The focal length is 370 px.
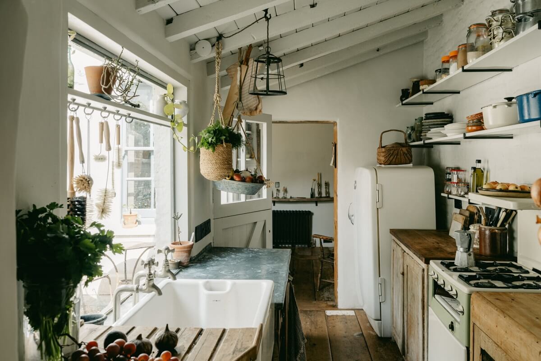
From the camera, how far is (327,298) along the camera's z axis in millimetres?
4633

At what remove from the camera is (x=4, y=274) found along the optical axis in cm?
69

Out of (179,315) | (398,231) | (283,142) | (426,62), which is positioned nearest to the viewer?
(179,315)

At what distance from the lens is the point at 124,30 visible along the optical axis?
172cm

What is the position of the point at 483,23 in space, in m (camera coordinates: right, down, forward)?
(1.40, -1.03, 2.45)

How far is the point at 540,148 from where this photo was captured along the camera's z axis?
2227 mm

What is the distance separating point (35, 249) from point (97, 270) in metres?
0.14

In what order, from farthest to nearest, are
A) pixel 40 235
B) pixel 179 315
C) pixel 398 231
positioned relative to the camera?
pixel 398 231 → pixel 179 315 → pixel 40 235

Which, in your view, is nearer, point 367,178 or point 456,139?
point 456,139

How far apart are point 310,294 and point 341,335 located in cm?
109

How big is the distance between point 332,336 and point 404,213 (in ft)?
4.55

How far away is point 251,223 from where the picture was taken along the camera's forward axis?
12.6 ft

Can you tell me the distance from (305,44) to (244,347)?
2.54 m

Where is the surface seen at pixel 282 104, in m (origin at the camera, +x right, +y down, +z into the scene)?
(0.15, -0.89, 4.38)

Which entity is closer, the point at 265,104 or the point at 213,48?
the point at 213,48

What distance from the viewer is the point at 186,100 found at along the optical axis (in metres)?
2.74

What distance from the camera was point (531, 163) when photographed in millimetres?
2316

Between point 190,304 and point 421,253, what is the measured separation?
1.59m

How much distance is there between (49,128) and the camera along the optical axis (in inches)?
46.1

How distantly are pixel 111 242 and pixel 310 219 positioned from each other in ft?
20.4

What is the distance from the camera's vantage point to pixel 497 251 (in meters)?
2.46

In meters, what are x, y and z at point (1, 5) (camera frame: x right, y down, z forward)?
(-0.49, -0.32, 0.67)

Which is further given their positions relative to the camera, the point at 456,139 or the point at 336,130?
the point at 336,130
